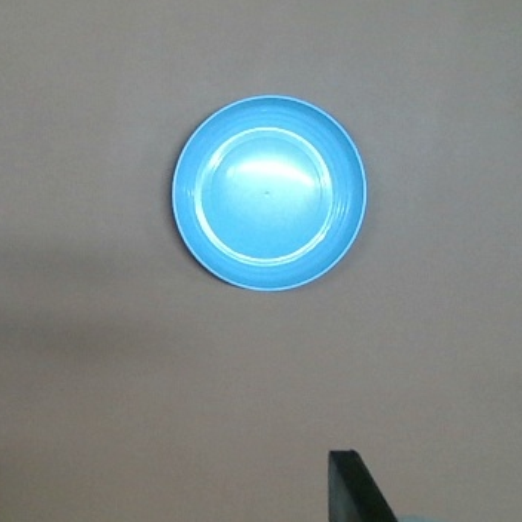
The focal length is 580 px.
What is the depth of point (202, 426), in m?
0.628
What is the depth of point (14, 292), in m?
0.604
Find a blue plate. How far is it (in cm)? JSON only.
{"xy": [270, 181], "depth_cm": 59.6}
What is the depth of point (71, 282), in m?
0.606
